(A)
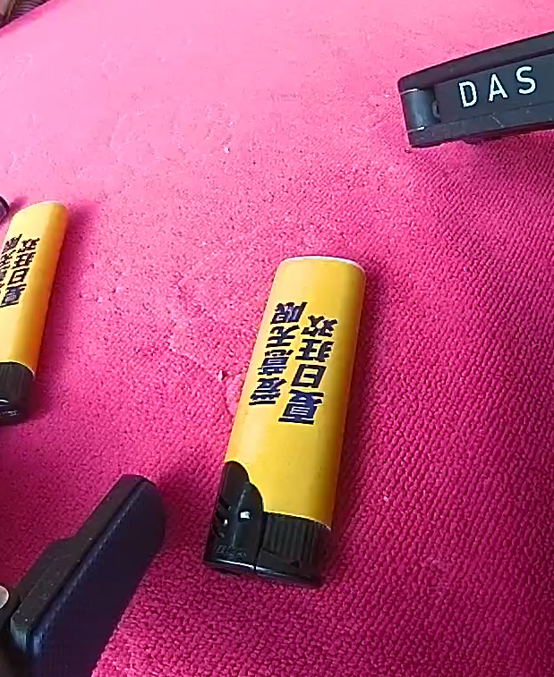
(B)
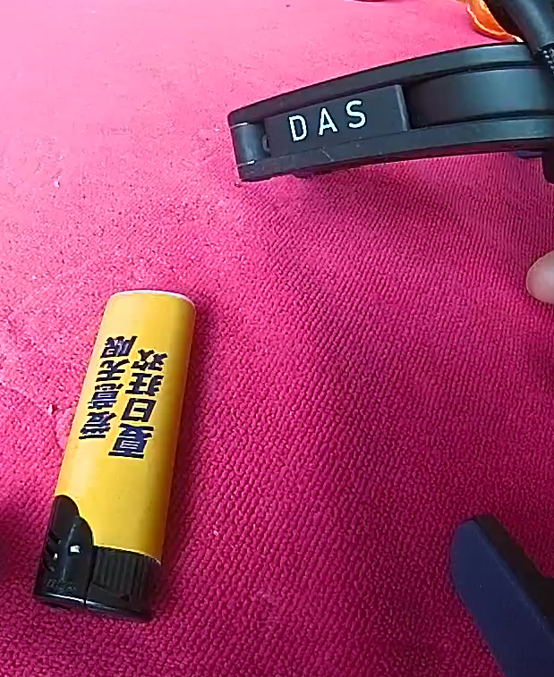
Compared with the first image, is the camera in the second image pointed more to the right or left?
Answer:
right
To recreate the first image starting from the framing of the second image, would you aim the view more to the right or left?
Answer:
left
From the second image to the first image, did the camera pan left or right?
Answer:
left
